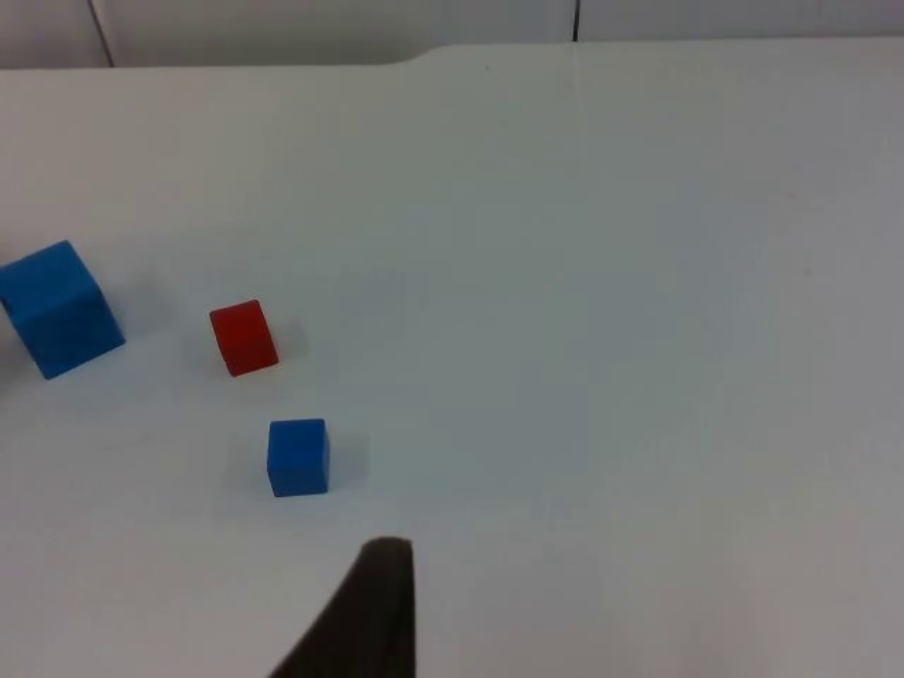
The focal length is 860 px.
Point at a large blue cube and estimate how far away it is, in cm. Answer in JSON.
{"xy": [57, 307], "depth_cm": 47.6}
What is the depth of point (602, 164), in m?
0.62
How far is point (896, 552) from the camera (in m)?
0.42
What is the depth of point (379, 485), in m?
0.45
